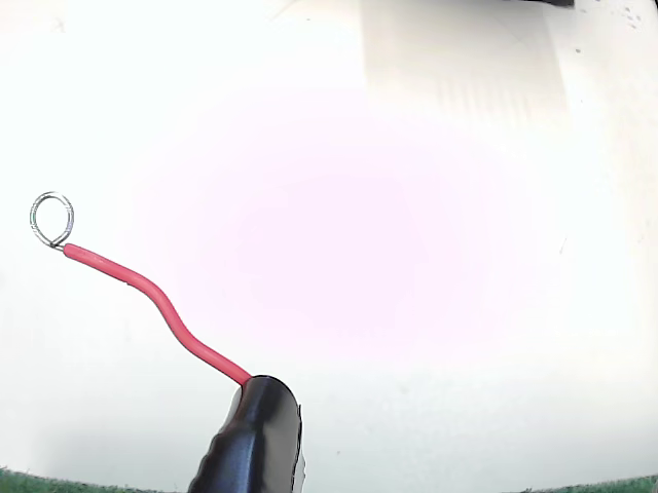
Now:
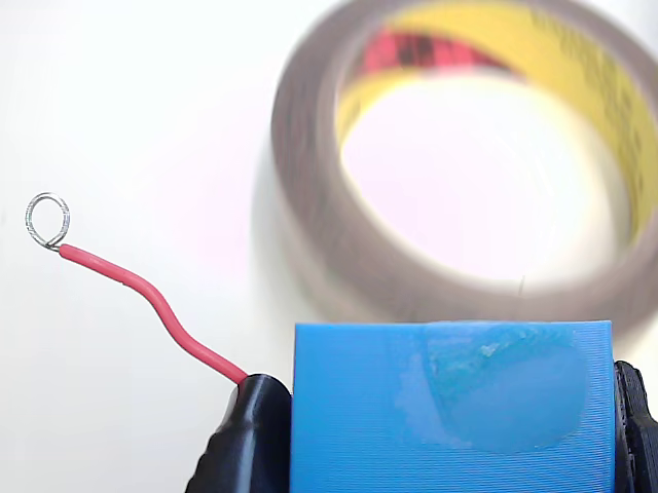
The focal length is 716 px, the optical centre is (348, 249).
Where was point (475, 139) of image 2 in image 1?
out of view
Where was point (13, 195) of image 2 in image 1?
out of view
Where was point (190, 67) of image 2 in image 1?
out of view
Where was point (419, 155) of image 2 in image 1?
out of view
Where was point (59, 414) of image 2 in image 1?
out of view
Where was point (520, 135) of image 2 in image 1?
out of view
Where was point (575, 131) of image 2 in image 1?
out of view
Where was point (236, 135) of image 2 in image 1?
out of view
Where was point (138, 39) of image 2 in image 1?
out of view
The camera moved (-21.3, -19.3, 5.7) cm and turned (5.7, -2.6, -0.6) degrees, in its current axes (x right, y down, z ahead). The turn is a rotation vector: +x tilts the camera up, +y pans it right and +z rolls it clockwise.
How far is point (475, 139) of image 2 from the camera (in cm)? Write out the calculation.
Match in image 1: out of view, so can't triangulate
Depth ≈ 34.6 cm
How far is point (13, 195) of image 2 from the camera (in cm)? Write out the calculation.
Match in image 1: out of view, so can't triangulate
Depth ≈ 31.7 cm
